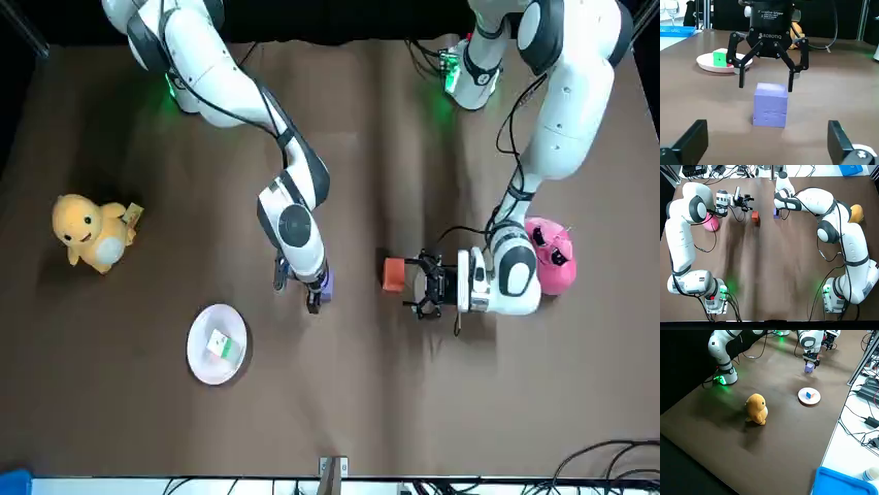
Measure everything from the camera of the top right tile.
> How much approach distance remains between the fingertips and the purple block at (771, 104)?
194 mm.
